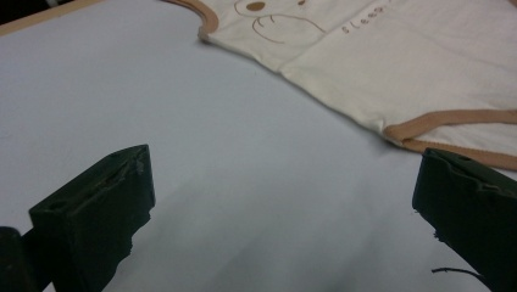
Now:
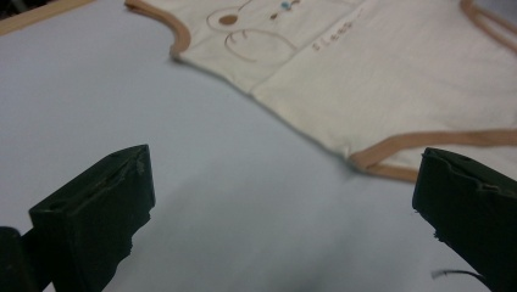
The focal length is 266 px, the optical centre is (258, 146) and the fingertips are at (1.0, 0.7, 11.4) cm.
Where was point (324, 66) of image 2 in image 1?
[355, 47]
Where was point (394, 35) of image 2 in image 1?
[429, 19]
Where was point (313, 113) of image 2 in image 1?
[344, 90]
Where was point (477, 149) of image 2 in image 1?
out of view
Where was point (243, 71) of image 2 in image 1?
[271, 51]
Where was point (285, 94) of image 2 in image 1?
[315, 72]
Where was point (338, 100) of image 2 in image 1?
[370, 78]
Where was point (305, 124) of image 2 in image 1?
[336, 100]
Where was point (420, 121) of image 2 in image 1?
[460, 99]
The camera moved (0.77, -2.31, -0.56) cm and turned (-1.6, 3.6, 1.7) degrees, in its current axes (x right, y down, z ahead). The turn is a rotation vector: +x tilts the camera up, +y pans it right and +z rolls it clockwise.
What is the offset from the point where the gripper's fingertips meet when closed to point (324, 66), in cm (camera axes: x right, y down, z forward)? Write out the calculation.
Match in image 1: (355, 47)
Lens distortion: small
Without the rotation = (355, 47) rotated by (1.6, -3.6, -1.7) degrees = (334, 38)
Shift in y = 38 - 66 = -28 px
Pixels from centre = 38 - 146 = -108 px
Depth = (focal length × move down - pixels from centre × move ahead) / shift = (266 × (-2.31) - (-108) × (-0.56)) / (-28) = (-614.46 - 60.48) / (-28) = -674.94 / (-28) = 24.1 cm
Right of the camera = (x - centre x) × depth / focal length = (324 - 258) × 24.1 / 266 = 6.0 cm
Down from the camera = (y - centre y) × depth / focal length = (66 - 146) × 24.1 / 266 = -7.2 cm
From the fingertips = (right, down, depth) - fingertips = (6.0, -7.2, 24.1) - (1.0, 0.7, 11.4) = (5.0, -7.9, 12.7) cm
Would closing now pinch that exact spot? no
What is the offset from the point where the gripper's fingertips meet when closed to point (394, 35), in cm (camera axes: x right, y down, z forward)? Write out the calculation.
Match in image 1: (429, 19)
Lens distortion: small
Without the rotation = (429, 19) rotated by (1.6, -3.6, -1.7) degrees = (405, 10)
Shift in y = 10 - 35 = -25 px
Pixels from centre = 10 - 146 = -136 px
Depth = (focal length × move down - pixels from centre × move ahead) / shift = (266 × (-2.31) - (-136) × (-0.56)) / (-25) = (-614.46 - 76.16) / (-25) = -690.62 / (-25) = 27.6 cm
Right of the camera ≈ 14.3 cm
Down from the camera ≈ -11.6 cm
From the fingertips = (right, down, depth) - fingertips = (14.3, -11.6, 27.6) - (1.0, 0.7, 11.4) = (13.3, -12.3, 16.2) cm
Would closing now pinch that exact spot? no
